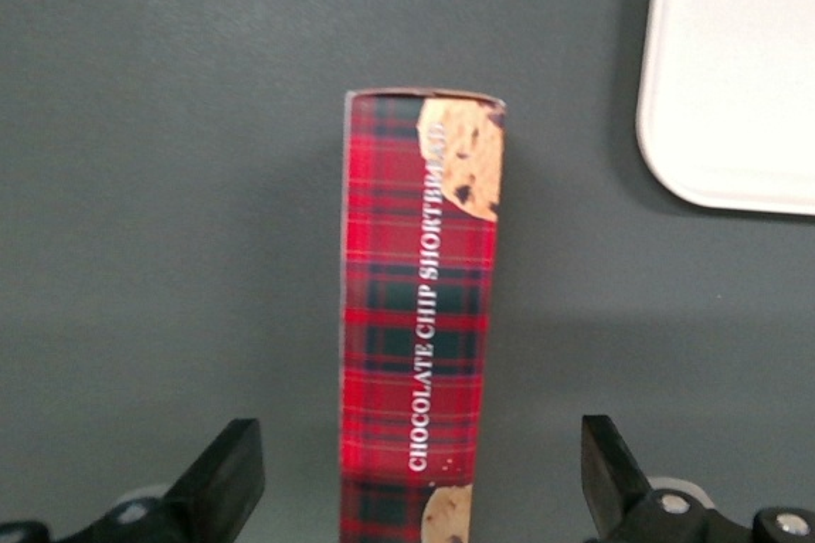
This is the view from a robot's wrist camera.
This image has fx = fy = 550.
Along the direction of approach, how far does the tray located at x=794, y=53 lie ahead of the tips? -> I'd say 7.7 centimeters.
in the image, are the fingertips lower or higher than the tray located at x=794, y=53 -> The fingertips are lower in the image.
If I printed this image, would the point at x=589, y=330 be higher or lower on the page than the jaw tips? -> The point at x=589, y=330 is higher in the image.
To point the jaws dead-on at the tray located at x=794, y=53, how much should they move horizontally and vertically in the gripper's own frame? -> Move 14.9 centimeters to the right and 11.8 centimeters up.
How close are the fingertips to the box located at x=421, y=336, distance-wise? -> About 3.4 centimeters.
